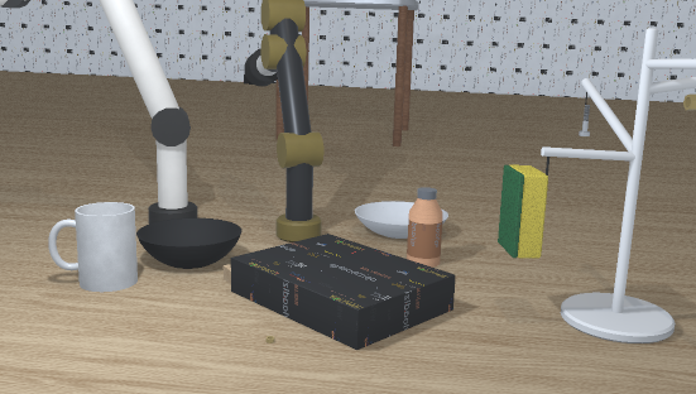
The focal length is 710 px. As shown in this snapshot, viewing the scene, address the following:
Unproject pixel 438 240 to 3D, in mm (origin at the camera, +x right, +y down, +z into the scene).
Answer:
(143, 69, 1109)

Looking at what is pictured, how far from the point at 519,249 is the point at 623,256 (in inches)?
5.41

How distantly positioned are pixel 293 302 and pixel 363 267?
11.4 centimetres

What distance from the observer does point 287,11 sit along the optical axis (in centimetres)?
123.6

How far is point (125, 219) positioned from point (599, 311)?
643mm

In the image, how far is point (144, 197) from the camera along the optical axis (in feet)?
4.918

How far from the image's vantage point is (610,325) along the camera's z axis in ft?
2.864

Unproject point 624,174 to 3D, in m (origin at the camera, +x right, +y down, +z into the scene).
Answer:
(0.752, -0.060, 1.906)

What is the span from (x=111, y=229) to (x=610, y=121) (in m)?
0.679

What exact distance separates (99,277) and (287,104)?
429 millimetres

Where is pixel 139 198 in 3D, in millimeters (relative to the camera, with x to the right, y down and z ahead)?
(-433, 4, 1487)

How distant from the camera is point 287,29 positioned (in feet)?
4.052

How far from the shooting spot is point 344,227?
4.322ft

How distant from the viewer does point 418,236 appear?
3.610 ft

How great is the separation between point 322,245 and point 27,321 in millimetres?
398

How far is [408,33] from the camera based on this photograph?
2.530 m

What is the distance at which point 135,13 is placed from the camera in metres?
1.200

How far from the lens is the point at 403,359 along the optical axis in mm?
800
